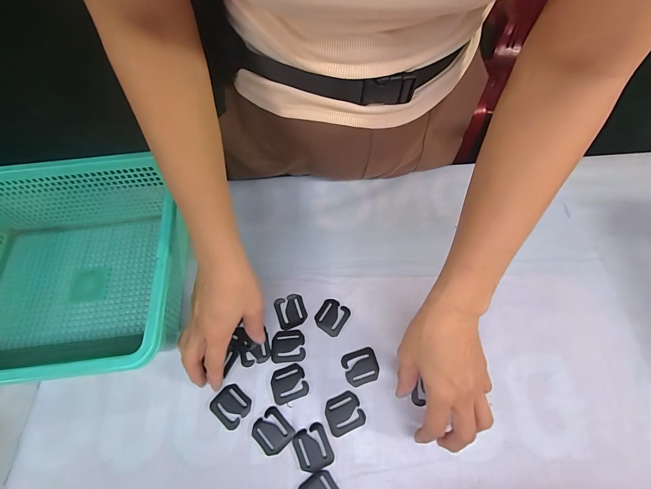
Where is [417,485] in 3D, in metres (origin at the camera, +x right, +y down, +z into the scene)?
(0.090, 0.234, 0.295)

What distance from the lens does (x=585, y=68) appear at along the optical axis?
20.1 cm

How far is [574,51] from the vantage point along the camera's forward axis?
0.658 feet

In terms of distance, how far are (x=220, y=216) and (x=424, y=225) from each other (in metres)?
0.27

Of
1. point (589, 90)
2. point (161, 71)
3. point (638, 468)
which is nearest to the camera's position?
point (589, 90)

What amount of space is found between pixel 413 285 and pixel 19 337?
1.580 ft

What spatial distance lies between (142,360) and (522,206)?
0.34 meters

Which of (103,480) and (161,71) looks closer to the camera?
(161,71)

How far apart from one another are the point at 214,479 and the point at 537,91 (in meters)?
0.45

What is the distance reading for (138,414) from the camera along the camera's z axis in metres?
0.33

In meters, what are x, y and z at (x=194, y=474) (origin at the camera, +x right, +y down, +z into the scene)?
(-0.133, 0.234, 0.308)

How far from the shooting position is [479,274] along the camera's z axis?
0.25 m

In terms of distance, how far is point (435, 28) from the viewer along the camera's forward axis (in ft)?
0.80

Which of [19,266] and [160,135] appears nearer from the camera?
[160,135]

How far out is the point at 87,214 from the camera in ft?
1.36

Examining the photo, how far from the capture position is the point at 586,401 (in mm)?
317

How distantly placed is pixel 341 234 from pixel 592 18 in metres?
0.30

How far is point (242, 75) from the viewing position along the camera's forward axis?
12.59 inches

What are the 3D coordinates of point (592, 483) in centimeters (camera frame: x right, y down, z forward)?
(25.5, 22.7, 28.9)

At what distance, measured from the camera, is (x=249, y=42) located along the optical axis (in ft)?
0.97

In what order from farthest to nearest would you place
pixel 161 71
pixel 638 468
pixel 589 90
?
1. pixel 638 468
2. pixel 161 71
3. pixel 589 90

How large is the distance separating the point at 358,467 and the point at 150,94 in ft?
1.30

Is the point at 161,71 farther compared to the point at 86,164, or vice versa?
the point at 86,164
